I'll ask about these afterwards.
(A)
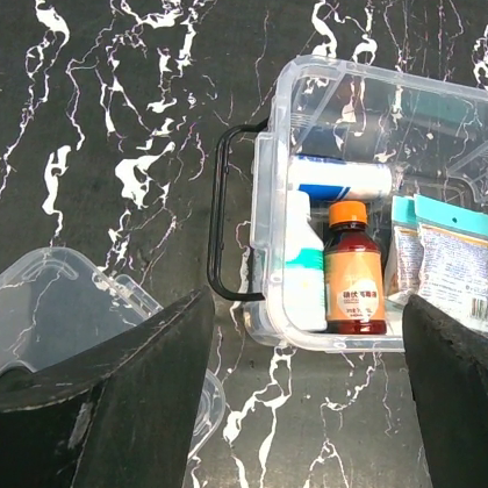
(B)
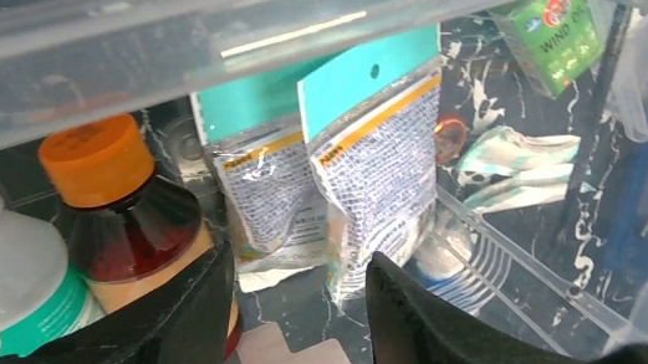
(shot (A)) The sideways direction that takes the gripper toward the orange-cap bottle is right.
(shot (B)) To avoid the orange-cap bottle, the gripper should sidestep right.
